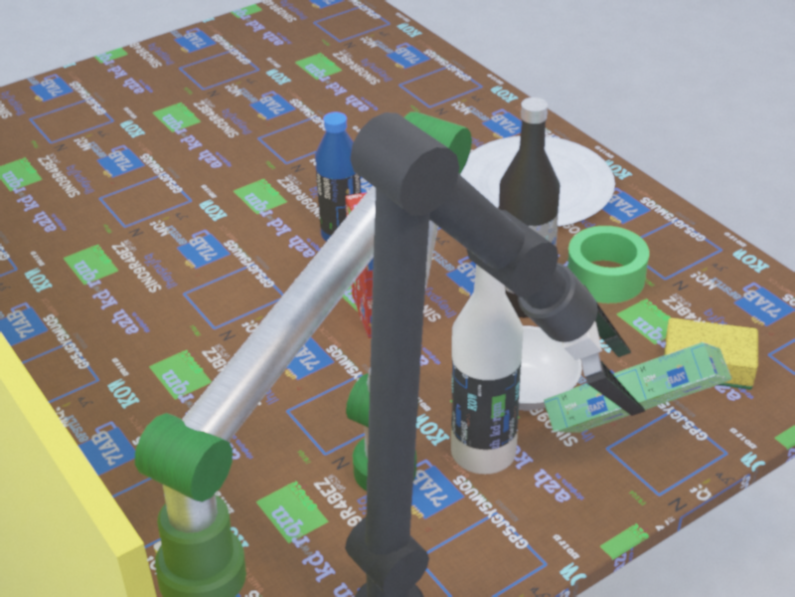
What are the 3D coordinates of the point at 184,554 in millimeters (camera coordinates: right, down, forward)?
(-183, 220, 1066)

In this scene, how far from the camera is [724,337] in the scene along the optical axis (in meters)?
1.529

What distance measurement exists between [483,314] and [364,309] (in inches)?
12.91

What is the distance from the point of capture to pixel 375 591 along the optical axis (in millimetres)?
1209

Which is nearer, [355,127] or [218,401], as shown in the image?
[218,401]

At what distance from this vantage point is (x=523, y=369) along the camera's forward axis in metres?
1.546

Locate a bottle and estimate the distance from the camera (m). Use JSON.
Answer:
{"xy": [486, 379], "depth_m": 1.325}

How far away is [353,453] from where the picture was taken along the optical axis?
4.621 feet

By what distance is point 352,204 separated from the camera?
1.547 m

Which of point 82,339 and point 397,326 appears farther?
point 82,339

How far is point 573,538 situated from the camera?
134.9cm

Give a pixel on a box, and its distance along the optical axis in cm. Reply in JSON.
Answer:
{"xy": [642, 386], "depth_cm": 129.6}

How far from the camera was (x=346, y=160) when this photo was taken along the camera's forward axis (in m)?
1.666

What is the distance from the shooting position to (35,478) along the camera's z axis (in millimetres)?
1045

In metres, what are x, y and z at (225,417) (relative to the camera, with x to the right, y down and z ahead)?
(-0.145, 0.100, 1.041)

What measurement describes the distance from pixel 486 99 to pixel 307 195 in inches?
14.99

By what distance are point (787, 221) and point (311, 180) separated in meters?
1.678

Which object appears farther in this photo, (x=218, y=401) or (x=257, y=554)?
(x=257, y=554)

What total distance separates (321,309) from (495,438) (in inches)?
13.97
